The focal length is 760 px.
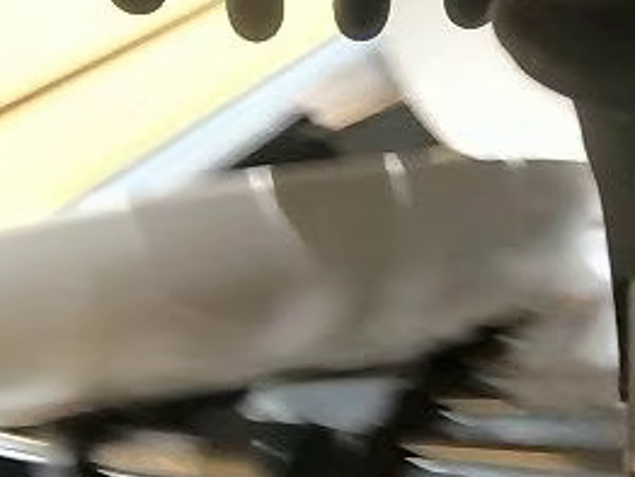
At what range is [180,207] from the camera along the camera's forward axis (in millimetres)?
222

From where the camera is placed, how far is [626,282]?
0.078 m

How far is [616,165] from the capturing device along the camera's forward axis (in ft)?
0.226

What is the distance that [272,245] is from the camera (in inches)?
8.75

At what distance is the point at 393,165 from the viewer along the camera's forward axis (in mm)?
226
